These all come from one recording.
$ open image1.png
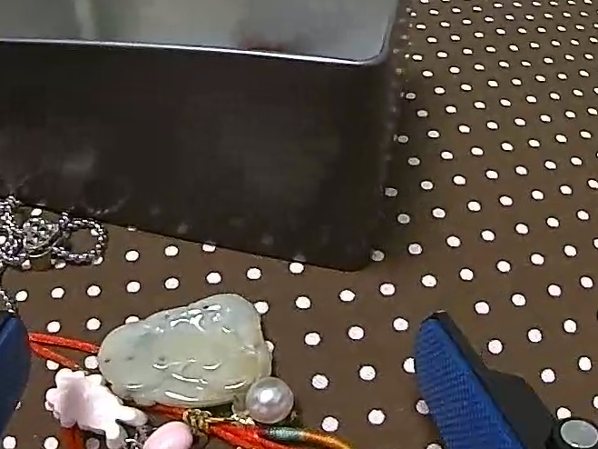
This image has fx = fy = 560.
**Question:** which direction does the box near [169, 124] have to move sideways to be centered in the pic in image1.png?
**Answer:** Right.

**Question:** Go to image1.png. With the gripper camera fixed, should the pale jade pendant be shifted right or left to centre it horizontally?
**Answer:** Right.

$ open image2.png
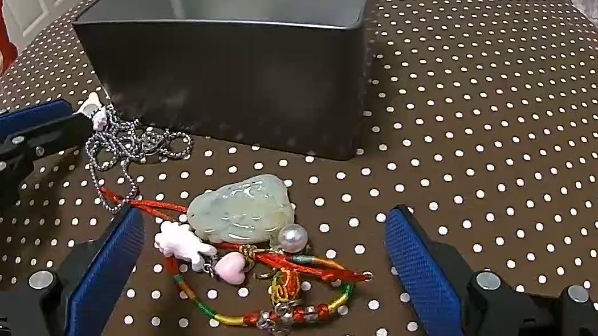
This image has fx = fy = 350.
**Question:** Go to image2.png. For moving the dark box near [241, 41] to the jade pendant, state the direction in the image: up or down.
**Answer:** Down.

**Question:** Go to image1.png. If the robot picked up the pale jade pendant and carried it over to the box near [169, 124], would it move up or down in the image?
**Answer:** Up.

